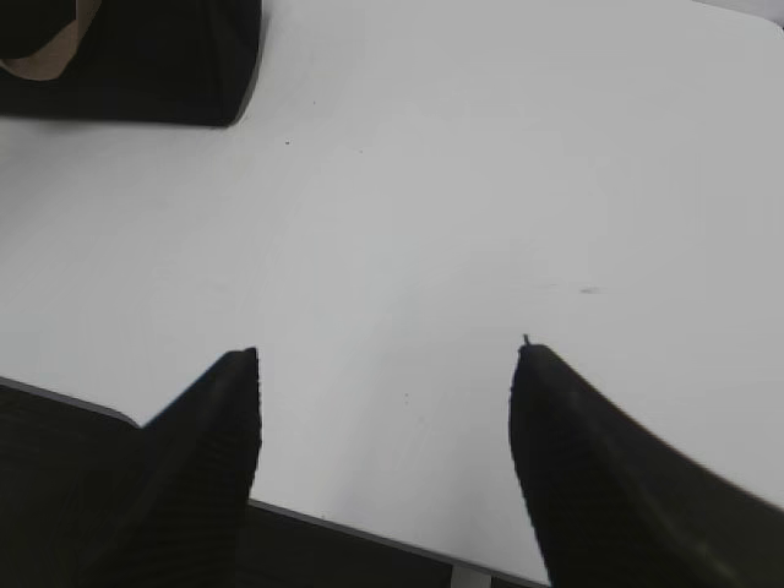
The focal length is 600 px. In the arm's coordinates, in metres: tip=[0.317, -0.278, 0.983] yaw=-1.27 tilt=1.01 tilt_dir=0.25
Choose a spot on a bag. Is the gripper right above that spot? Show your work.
Bag: at (113, 60)
Where the gripper would land: (352, 553)
Offset right in the picture ~ -0.165 m
Offset up in the picture ~ 0.298 m
Picture right, in the arm's axes = (cos(yaw), sin(yaw)) = (cos(-1.27), sin(-1.27)) = (0.296, -0.955)
Picture up, in the arm's axes = (-sin(yaw), cos(yaw)) = (0.955, 0.296)
Move = offset right * picture right + offset up * picture up = -0.165 * (0.296, -0.955) + 0.298 * (0.955, 0.296) = (0.236, 0.246) m
New position = tip + move = (0.317, -0.278) + (0.236, 0.246) = (0.553, -0.032) m
Distance to move = sqrt(0.236**2 + 0.246**2) = 0.341 m
Lined up (within 0.02 m)? 0.341 >= 0.02, so no
